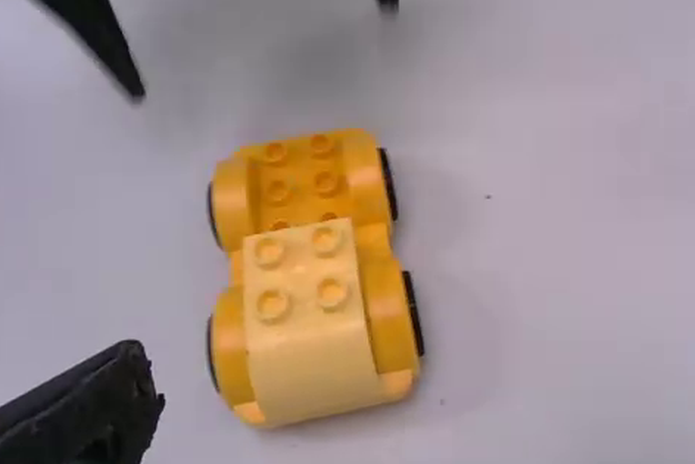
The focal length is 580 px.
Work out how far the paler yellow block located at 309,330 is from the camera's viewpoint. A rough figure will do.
Somewhere near 15 cm.
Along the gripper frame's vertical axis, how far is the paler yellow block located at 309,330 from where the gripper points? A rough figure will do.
Shift 3 cm down.
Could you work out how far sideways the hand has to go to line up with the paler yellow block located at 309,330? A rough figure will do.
That's 3 cm left.
